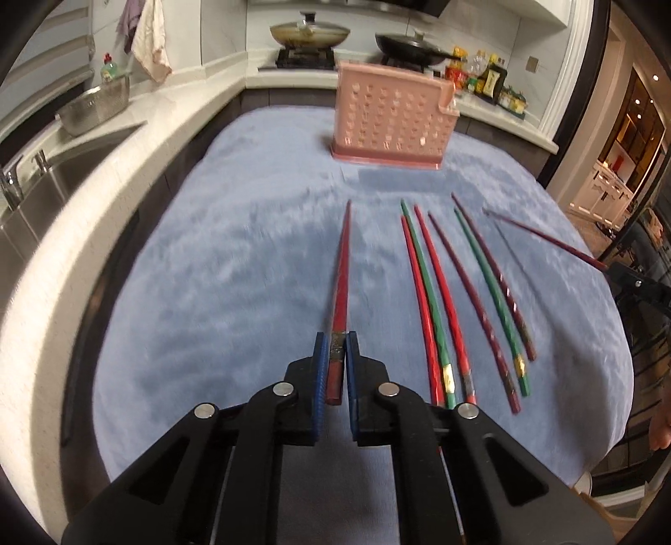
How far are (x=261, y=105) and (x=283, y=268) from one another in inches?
28.63

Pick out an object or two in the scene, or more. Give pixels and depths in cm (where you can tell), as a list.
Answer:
- sink (50, 184)
- steel bowl (94, 109)
- red chopstick (342, 268)
- blue cloth (235, 260): 22.0 cm
- pink perforated utensil holder (392, 119): 31.0 cm

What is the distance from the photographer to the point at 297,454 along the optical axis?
5.35 inches

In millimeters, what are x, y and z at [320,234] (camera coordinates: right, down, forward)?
(-15, -37, 252)

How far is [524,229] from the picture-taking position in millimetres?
302

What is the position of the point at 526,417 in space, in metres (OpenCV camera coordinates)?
(0.167, 0.128, 0.152)

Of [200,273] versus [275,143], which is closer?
[200,273]

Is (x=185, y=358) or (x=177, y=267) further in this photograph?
(x=177, y=267)

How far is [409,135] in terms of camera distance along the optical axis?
0.328m

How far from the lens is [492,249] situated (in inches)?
10.57

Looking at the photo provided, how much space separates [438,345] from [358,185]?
0.214 m

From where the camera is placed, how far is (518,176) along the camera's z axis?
421mm

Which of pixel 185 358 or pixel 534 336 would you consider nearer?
pixel 185 358

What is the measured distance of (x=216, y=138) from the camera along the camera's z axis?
1.388 feet

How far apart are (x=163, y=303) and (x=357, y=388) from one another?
7.38 inches

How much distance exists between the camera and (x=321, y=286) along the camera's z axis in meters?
0.215

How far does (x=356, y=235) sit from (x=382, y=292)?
0.225 feet

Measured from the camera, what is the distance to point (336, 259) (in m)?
0.234
